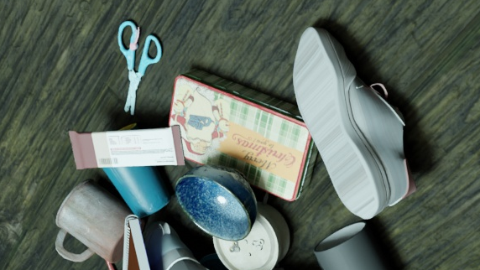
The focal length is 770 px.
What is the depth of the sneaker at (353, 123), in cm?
91.1
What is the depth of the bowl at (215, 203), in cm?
100.1
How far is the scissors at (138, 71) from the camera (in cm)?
106.9
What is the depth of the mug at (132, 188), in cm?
111.4
